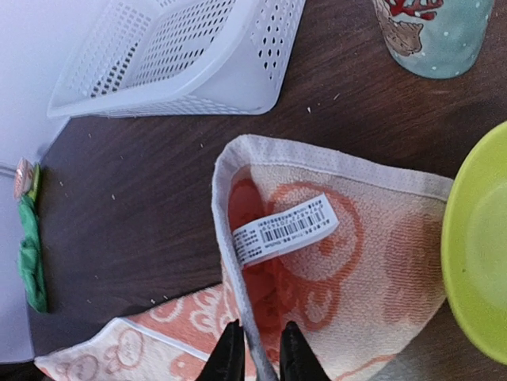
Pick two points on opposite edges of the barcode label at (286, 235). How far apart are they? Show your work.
Real span ≈ 1.8 cm
Edges: (277, 213), (292, 250)
Span in the image = √((292 - 277)² + (250 - 213)²) = 40 px
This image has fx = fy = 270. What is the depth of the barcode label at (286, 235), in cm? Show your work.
Depth = focal length · real span / span in the image = 270 · 1.8 / 40 = 12.2 cm
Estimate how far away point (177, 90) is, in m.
0.11
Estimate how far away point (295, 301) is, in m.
0.14
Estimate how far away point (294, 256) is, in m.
0.14
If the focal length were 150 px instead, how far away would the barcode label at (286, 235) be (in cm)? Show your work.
Depth = focal length · real span / span in the image = 150 · 1.8 / 40 = 6.8 cm
